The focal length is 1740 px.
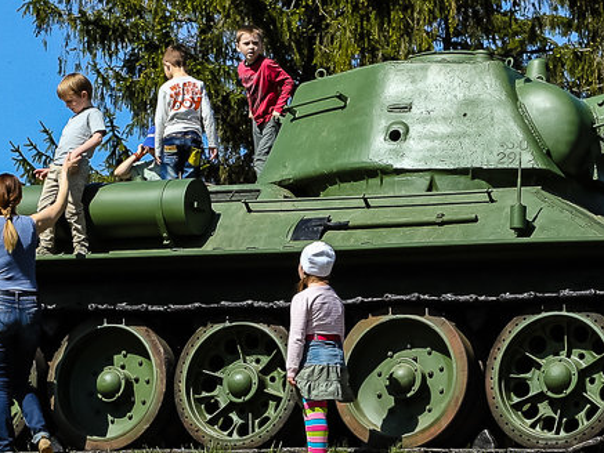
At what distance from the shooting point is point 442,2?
74.5 feet

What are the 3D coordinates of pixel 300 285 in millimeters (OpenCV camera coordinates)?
(-11, 458, 13635)

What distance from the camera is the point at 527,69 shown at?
15.4 meters

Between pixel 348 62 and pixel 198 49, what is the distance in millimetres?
2431

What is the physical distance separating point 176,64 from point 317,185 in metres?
1.62

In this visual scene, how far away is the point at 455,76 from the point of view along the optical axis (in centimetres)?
1464

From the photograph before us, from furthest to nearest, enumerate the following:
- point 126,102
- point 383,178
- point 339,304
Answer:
1. point 126,102
2. point 383,178
3. point 339,304

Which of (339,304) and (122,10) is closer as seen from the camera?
(339,304)

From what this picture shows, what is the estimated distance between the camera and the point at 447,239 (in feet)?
42.9

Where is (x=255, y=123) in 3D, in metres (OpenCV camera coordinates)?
(-0.42, -0.93, 15.66)

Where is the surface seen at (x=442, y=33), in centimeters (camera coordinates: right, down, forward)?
(187, -256, 2314)

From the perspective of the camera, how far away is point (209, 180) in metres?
24.2

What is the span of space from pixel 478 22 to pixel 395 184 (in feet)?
31.8

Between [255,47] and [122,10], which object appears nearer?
[255,47]

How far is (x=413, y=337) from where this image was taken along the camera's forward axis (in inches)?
535

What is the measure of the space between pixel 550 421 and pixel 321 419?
2.11 metres

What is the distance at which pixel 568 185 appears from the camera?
1456cm

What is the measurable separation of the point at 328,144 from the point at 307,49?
908 cm

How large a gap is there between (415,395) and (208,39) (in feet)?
35.4

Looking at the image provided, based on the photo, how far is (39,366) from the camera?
14510mm

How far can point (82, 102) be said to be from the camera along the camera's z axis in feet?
44.2

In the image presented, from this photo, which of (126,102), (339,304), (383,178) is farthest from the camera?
(126,102)

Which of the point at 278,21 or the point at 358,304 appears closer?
the point at 358,304
